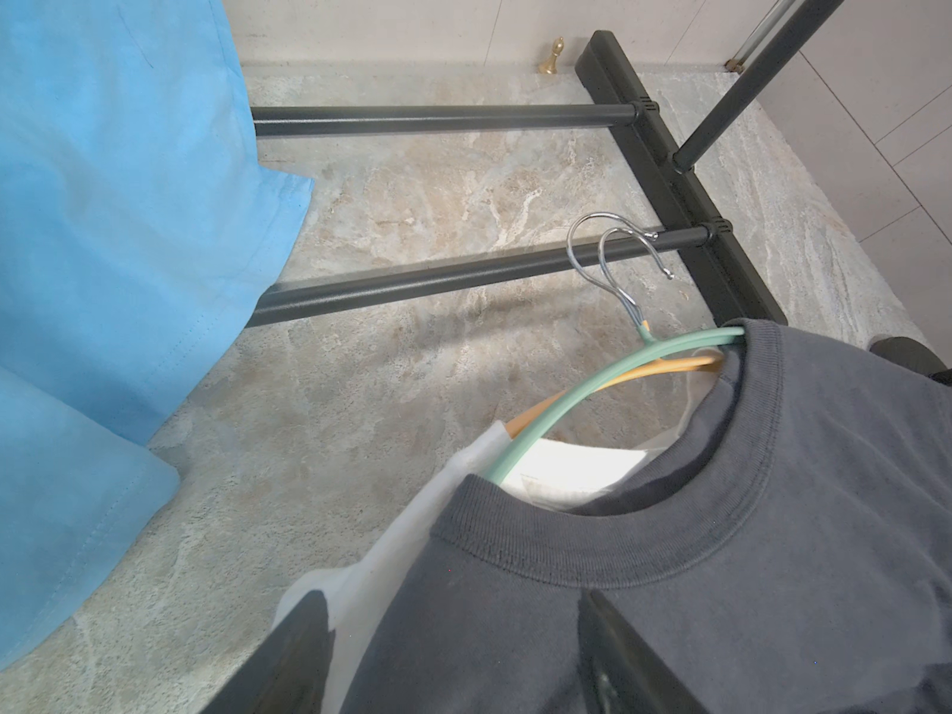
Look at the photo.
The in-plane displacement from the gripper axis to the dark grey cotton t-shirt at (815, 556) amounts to 15.9cm right and 5.9cm down.
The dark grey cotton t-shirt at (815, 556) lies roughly 18.0cm from the fingertips.
